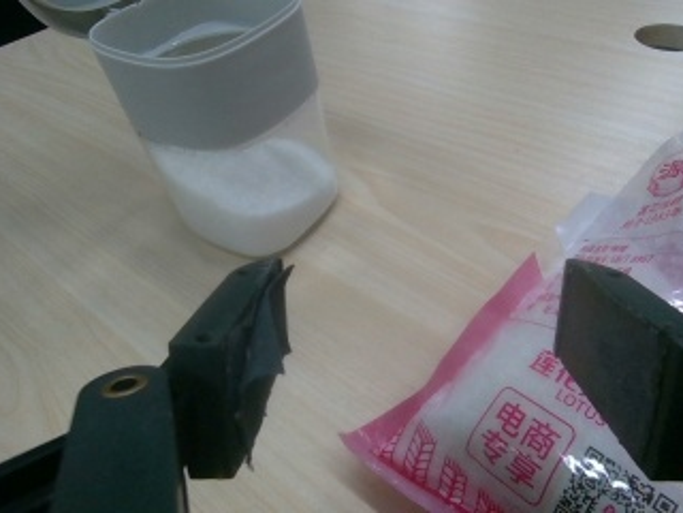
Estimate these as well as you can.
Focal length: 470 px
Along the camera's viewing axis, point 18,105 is 39.2 cm out.
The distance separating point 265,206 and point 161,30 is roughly 8.9 cm.
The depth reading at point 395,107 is 31.6 cm.
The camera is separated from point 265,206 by 21.8 cm.
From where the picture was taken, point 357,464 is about 16.3 cm away.
